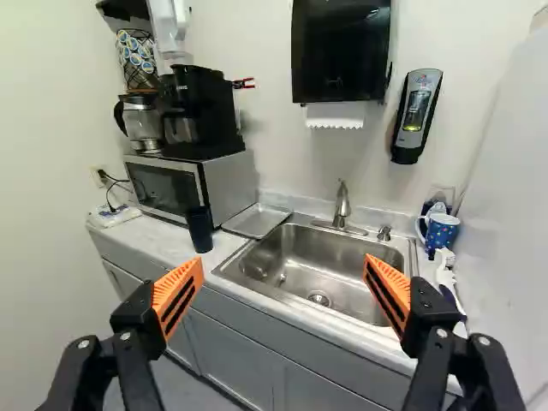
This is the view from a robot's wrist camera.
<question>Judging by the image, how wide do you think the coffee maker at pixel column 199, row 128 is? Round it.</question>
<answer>30 cm</answer>
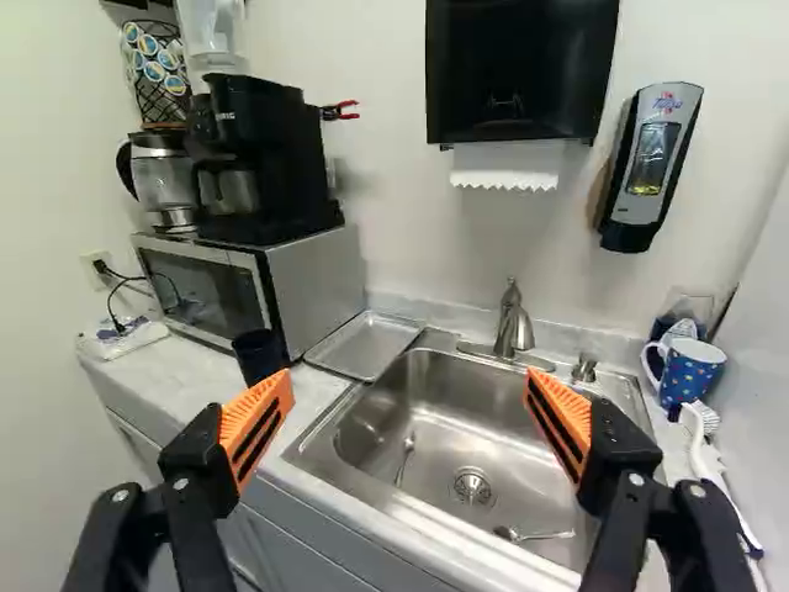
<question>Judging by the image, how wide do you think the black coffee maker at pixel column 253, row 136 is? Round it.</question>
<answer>30 cm</answer>
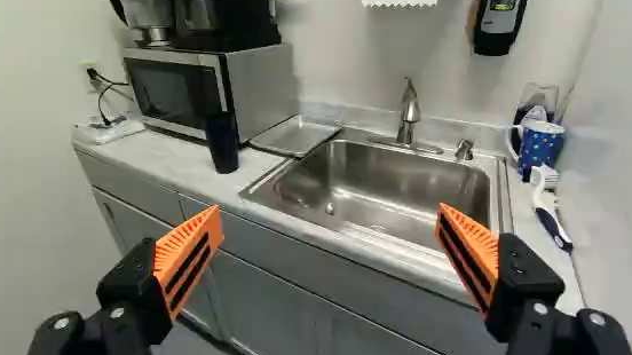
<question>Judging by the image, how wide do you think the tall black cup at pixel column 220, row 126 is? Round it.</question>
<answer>8 cm</answer>
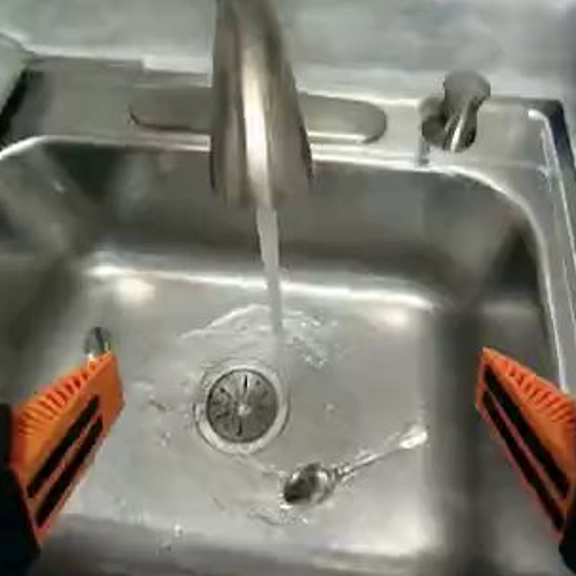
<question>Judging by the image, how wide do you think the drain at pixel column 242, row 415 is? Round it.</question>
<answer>11 cm</answer>
